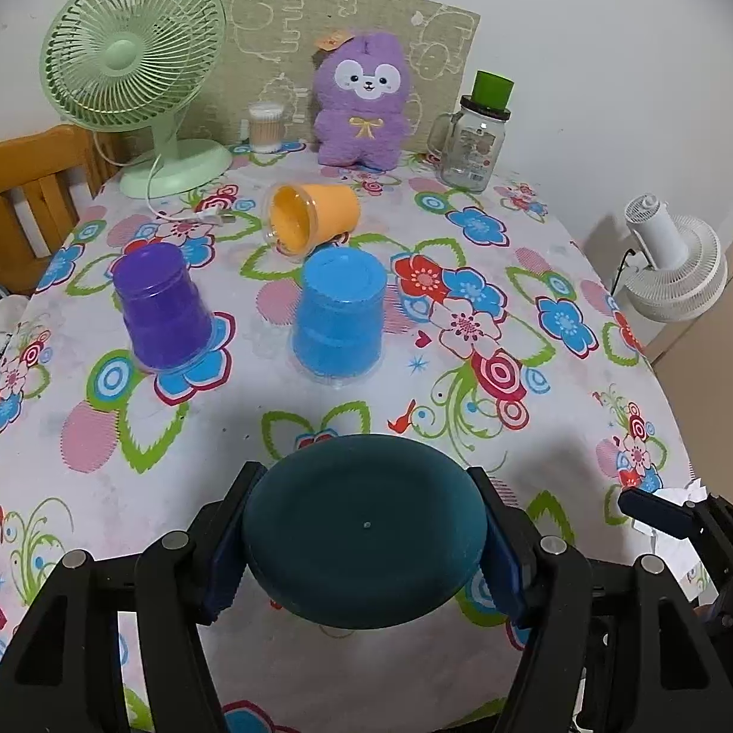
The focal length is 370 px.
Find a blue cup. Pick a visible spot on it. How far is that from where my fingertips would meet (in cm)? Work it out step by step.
Where the fingertips would meet: at (360, 469), depth ≈ 13.1 cm
Blue cup: at (340, 316), depth ≈ 21.8 cm
Forward = object depth − fingertip depth = 21.8 − 13.1 = 8.7 cm
Right of the fingertips ≈ -1.2 cm
Down from the fingertips ≈ -6.9 cm
Distance = √(forward² + right² + down²) = √(8.7² + (-1.2)² + (-6.9)²) = 11.2 cm
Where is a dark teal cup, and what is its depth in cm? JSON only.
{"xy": [365, 531], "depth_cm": 7.4}
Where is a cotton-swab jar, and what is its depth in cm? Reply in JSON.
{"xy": [266, 126], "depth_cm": 44.2}
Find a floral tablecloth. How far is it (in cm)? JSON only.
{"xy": [477, 328], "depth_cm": 32.3}
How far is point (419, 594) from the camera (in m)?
0.067
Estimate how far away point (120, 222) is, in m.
0.353
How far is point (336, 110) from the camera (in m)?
0.408
